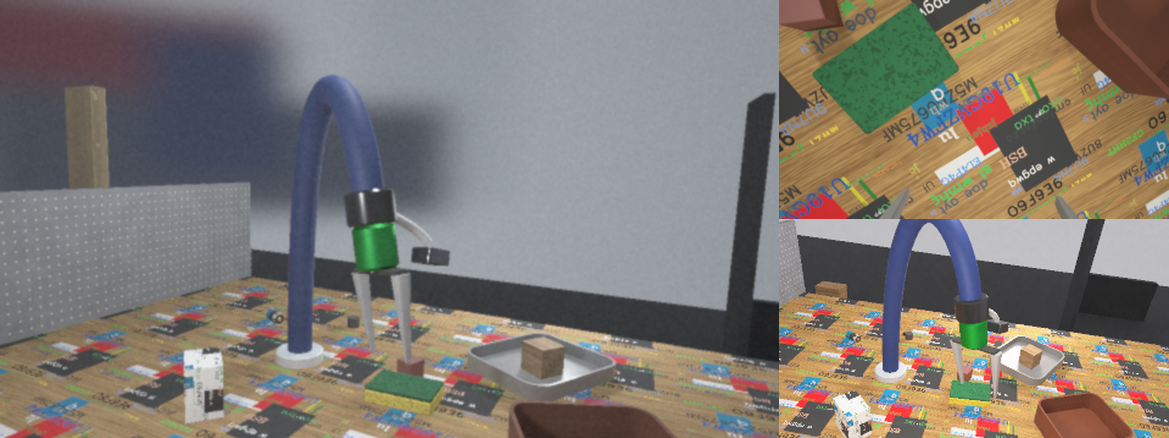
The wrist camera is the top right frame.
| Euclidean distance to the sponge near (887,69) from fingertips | 137mm |
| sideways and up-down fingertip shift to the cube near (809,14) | left by 138mm, then up by 119mm |
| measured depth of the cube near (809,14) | 162mm |
